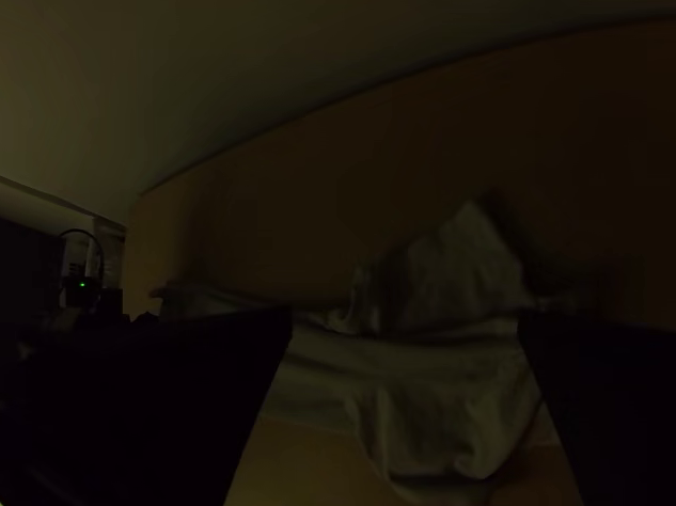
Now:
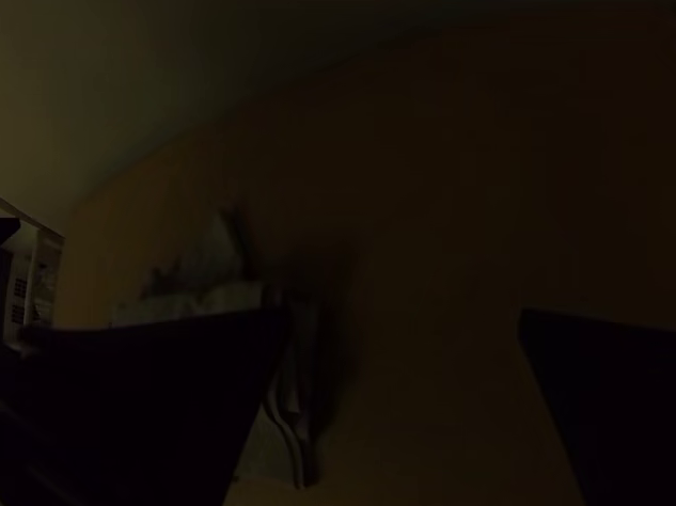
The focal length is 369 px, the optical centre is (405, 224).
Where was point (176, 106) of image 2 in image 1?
[240, 109]
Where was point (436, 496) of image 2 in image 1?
[495, 480]
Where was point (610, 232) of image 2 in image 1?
[658, 265]
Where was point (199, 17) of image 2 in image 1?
[259, 30]
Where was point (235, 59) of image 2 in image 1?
[299, 67]
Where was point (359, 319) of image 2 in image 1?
[438, 331]
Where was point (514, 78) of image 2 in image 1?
[580, 103]
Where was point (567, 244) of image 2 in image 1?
[621, 275]
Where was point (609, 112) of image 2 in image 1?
[667, 145]
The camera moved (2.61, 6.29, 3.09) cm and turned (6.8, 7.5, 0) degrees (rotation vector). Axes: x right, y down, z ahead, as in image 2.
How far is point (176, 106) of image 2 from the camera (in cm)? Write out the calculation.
Match in image 1: (240, 109)
Lens distortion: too large to triangulate
Depth ≈ 47.0 cm
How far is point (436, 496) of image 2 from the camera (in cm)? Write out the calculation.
Match in image 1: (495, 480)
Lens distortion: too large to triangulate
Depth ≈ 22.2 cm
